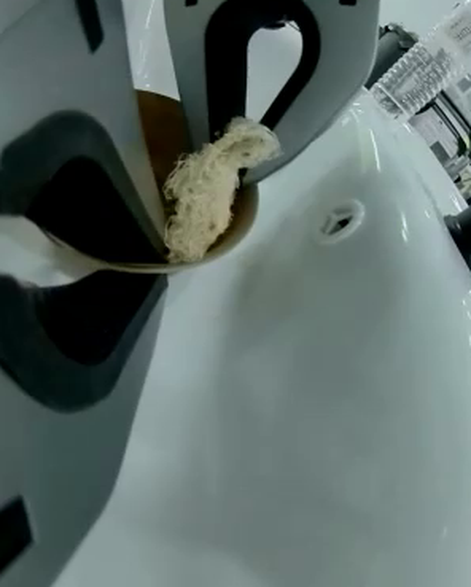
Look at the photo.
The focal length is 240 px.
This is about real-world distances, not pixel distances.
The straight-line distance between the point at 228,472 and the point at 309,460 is 35 millimetres.
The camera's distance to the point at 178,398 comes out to 104 millimetres.
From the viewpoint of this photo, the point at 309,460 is 65 millimetres away.
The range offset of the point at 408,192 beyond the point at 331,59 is 33 millimetres.
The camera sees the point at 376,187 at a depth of 100 millimetres.
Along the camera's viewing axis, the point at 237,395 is 98 millimetres out.
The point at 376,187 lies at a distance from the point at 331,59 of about 64 millimetres.
